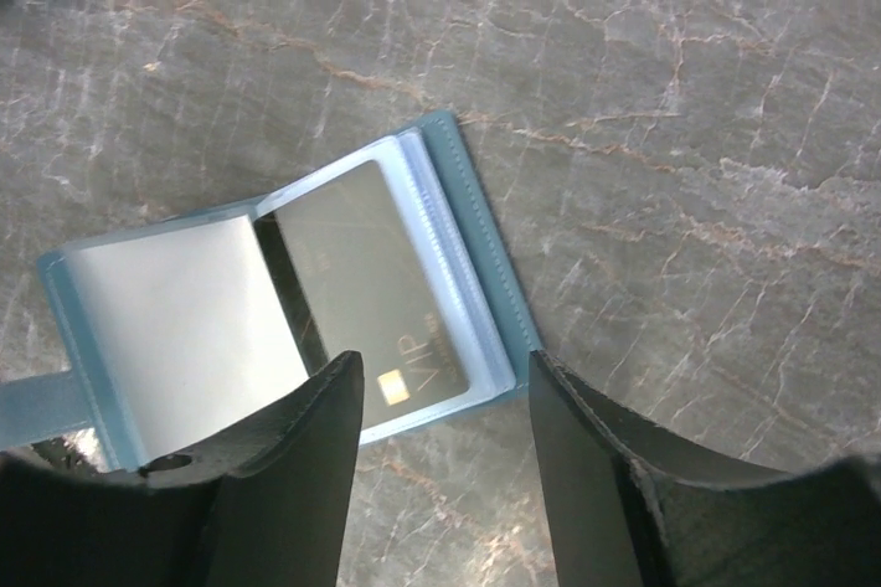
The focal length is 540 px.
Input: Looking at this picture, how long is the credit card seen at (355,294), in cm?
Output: 9 centimeters
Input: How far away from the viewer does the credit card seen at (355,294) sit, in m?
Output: 0.19 meters
